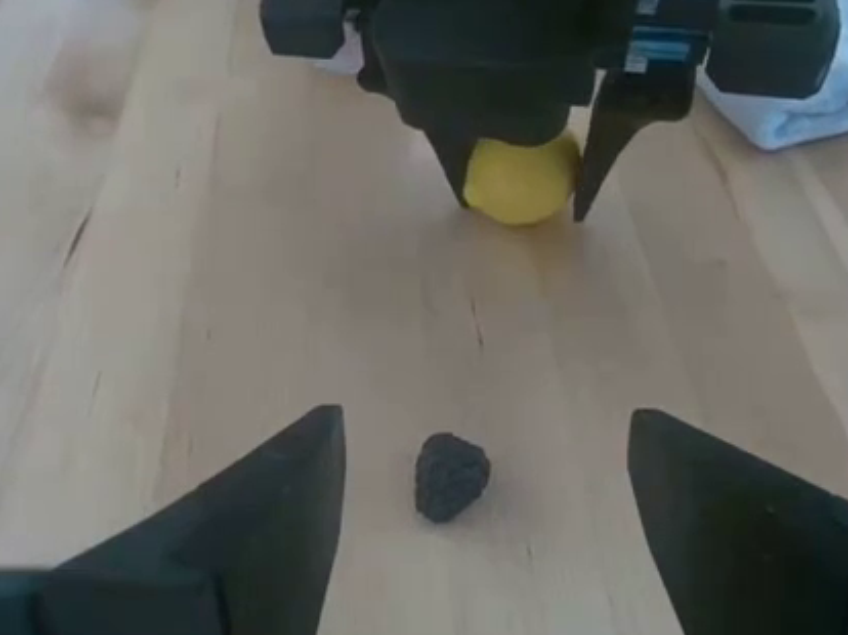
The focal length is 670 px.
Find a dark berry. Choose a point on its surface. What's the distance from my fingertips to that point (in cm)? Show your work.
Where the fingertips would meet: at (487, 460), depth ≈ 10.9 cm
Dark berry: at (453, 476), depth ≈ 20.8 cm
Forward = object depth - fingertip depth = 20.8 - 10.9 = 9.9 cm
Right of the fingertips ≈ -0.1 cm
Down from the fingertips ≈ 2.2 cm
Straight-line distance = √(forward² + right² + down²) = √(9.9² + (-0.1)² + 2.2²) = 10.1 cm
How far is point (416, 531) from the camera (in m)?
0.209
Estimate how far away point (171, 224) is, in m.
0.288
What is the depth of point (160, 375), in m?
0.243
